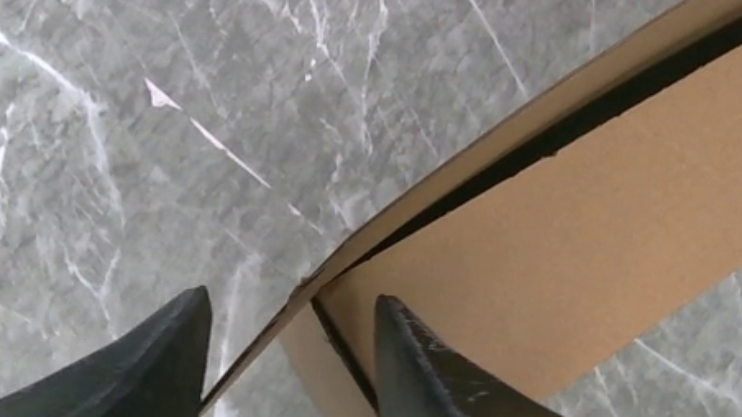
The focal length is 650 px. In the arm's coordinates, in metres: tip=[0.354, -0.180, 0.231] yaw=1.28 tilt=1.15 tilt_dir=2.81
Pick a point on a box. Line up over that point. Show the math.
Box: at (673, 158)
Where the gripper would land: (267, 366)
Offset right in the picture: about 0.121 m
Offset up in the picture: about 0.055 m
Picture right, in the arm's axes = (cos(yaw), sin(yaw)) = (cos(1.28), sin(1.28)) = (0.287, 0.958)
Picture up, in the arm's axes = (-sin(yaw), cos(yaw)) = (-0.958, 0.287)
Move = offset right * picture right + offset up * picture up = 0.121 * (0.287, 0.958) + 0.055 * (-0.958, 0.287) = (-0.018, 0.132) m
New position = tip + move = (0.354, -0.180) + (-0.018, 0.132) = (0.336, -0.048) m
Distance to move = sqrt((-0.018)^2 + 0.132^2) = 0.133 m
Lined up to begin with (within 0.02 m)? 0.133 >= 0.02, so no
